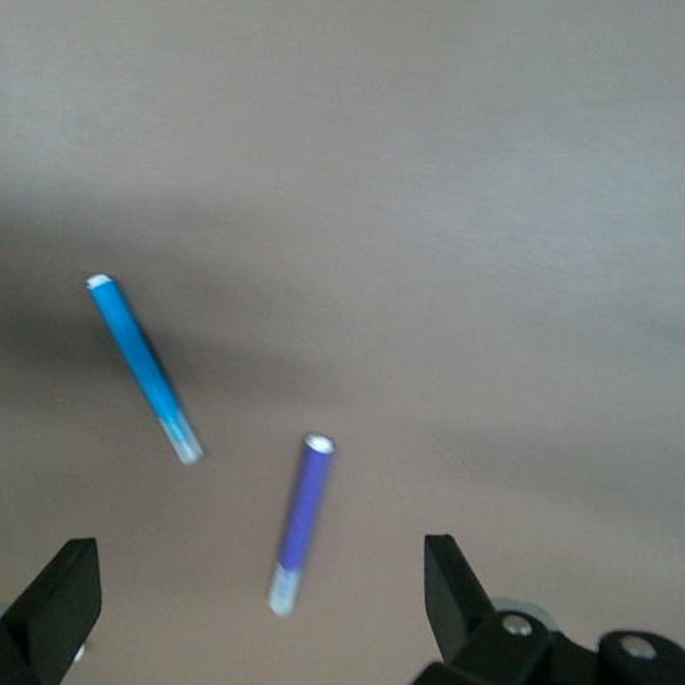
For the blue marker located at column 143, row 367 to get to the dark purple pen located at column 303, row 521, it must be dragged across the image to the right.
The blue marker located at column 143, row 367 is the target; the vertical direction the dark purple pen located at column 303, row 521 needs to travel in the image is up.
